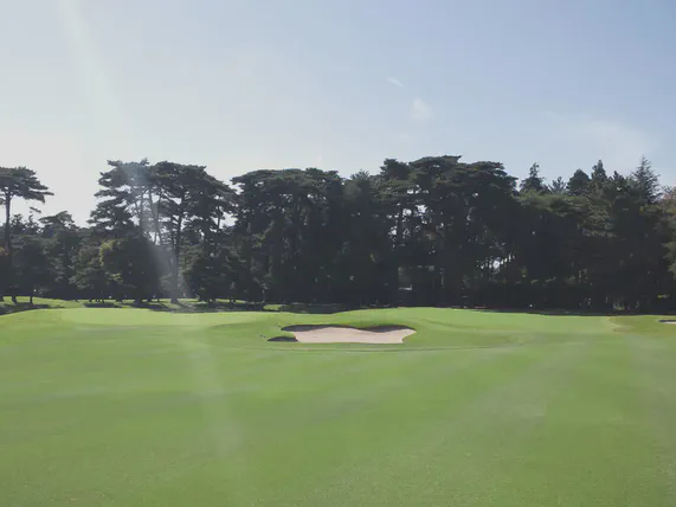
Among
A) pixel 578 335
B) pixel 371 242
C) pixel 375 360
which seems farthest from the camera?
pixel 371 242

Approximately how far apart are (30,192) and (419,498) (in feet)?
240

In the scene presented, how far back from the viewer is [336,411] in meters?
9.56

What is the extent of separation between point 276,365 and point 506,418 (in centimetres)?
765

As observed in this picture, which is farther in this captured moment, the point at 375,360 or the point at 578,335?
the point at 578,335

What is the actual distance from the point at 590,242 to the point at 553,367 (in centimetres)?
5041

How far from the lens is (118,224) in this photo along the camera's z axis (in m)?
66.6

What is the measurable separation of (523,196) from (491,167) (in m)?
6.46

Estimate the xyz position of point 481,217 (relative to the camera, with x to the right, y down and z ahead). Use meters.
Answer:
(15.95, -4.03, 61.87)

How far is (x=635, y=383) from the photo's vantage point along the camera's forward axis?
1194cm

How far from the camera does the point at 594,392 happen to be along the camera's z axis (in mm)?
11022

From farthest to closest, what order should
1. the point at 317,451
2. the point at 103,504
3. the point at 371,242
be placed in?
the point at 371,242 > the point at 317,451 > the point at 103,504

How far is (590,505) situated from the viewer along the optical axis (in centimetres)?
580

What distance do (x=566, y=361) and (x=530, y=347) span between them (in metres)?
4.04

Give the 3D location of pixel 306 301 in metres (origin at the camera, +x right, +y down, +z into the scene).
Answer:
(-3.83, 5.72, 65.75)

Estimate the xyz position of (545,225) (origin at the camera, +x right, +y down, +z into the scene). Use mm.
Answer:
(23559, -3170, 63313)

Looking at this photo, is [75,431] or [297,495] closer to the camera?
[297,495]

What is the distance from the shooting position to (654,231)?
56454mm

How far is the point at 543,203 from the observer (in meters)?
62.6

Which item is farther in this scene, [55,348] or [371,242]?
[371,242]

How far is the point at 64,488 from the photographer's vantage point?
609cm

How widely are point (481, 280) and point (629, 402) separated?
52442mm

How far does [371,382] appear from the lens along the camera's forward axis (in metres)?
12.5
